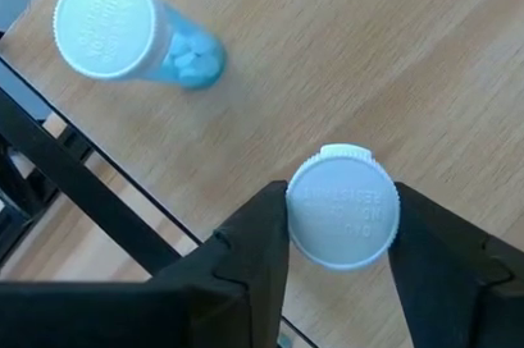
[INFO] the medicine bottle at (341, 207) aperture needed: 3 centimeters.
[INFO] depth of the blue bottle at (131, 28): 9 centimeters.
